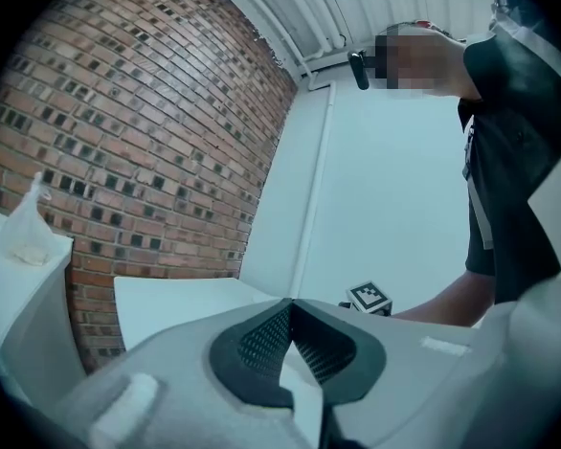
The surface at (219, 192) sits 70.9 cm from the camera.
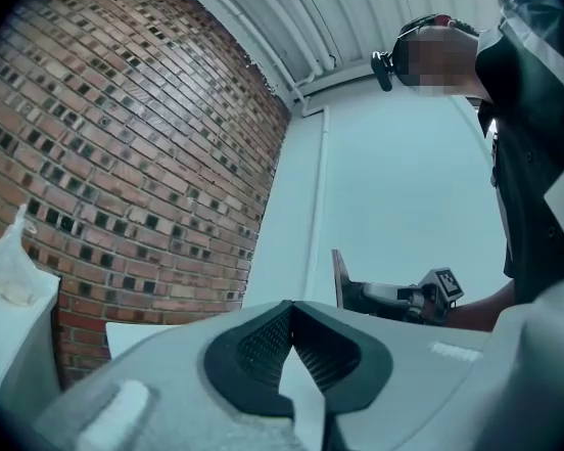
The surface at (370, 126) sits 78.5 cm from the camera.
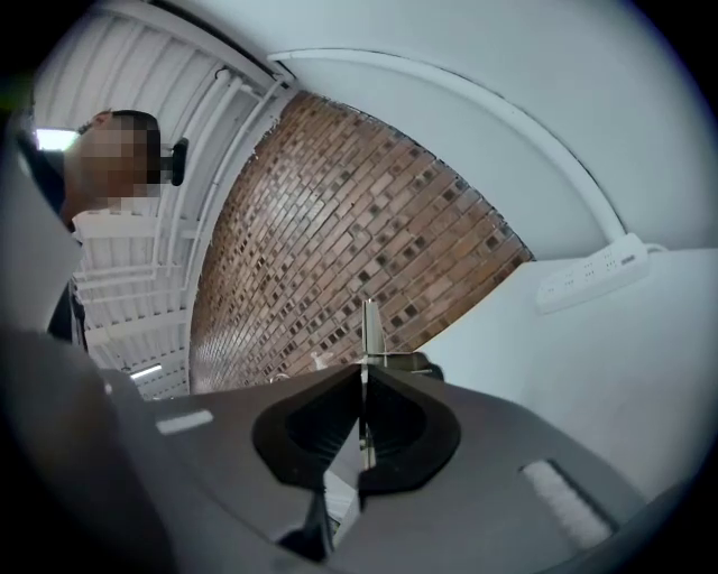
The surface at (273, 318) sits 99.0 cm from the camera.
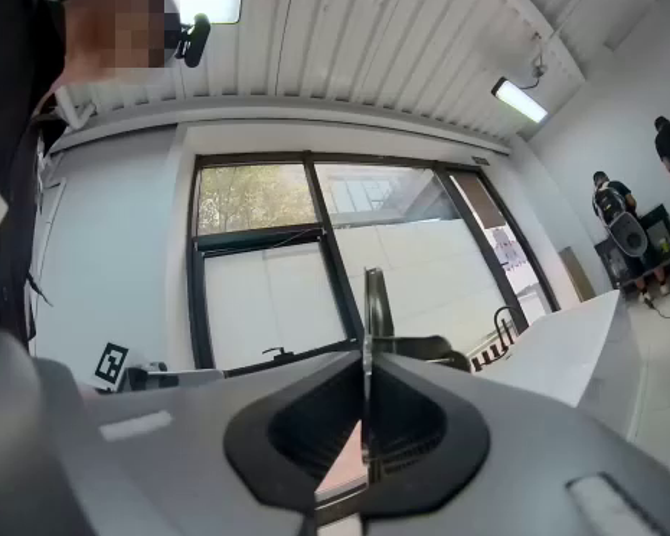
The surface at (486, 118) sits 202.4 cm from the camera.
